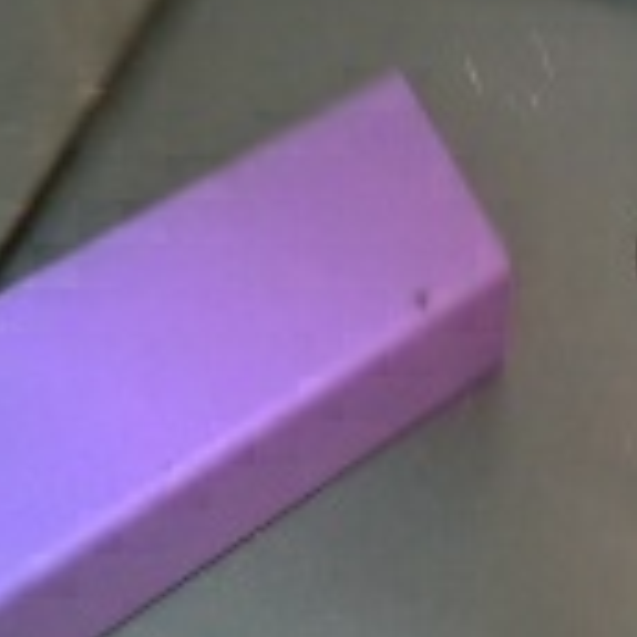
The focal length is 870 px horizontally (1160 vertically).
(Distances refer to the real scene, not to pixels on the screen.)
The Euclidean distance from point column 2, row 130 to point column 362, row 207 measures 11.7 cm.
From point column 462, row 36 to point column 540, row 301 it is 8.3 cm.
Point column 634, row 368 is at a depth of 22.7 cm.
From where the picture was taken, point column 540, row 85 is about 27.1 cm away.
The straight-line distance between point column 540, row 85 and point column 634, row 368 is 8.1 cm.
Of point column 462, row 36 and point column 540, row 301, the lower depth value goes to point column 540, row 301.
